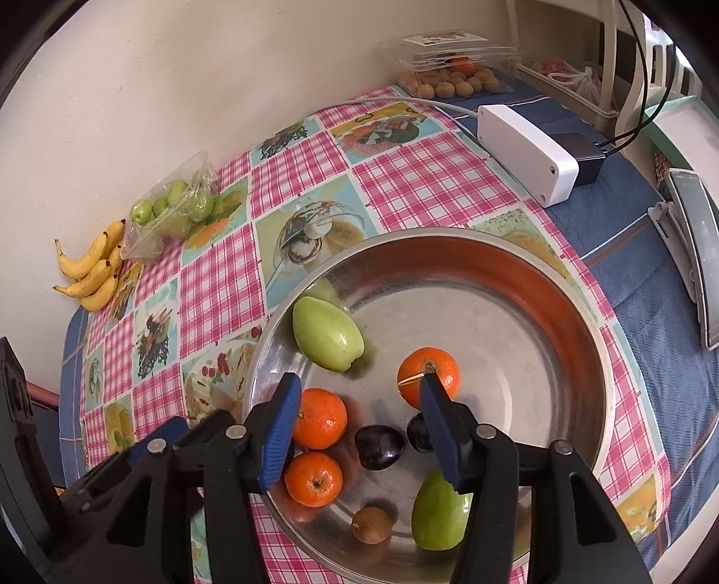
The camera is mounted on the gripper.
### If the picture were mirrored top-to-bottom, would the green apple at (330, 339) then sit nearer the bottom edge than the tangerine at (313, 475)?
yes

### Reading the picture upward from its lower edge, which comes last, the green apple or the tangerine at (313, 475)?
the green apple

